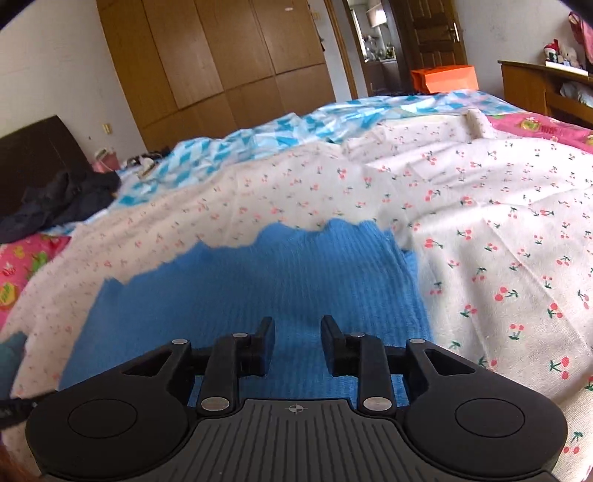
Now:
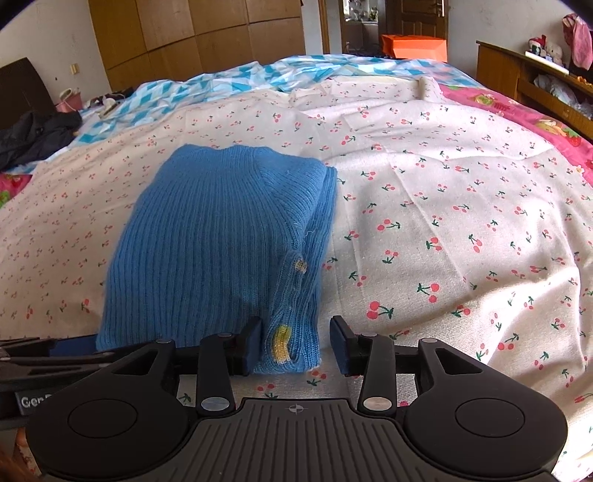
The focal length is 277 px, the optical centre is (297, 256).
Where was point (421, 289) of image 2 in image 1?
[553, 367]
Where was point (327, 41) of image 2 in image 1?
[354, 84]
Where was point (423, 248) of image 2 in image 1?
[546, 317]
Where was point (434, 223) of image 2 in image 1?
[547, 285]
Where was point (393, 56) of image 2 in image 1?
[427, 92]
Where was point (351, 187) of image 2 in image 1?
[450, 251]
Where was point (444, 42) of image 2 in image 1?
[472, 68]
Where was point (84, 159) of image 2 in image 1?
[127, 224]
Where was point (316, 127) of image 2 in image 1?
[391, 182]
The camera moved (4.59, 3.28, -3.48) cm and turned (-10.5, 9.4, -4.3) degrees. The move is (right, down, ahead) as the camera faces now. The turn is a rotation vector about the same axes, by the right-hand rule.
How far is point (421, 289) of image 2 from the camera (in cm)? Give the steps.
Same point in image 1: (553, 367)
Lens distortion: too large to triangulate
Depth ≈ 17.2 cm
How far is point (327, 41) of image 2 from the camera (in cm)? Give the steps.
Same point in image 1: (354, 84)
Lens distortion: too large to triangulate
Depth ≈ 210.5 cm
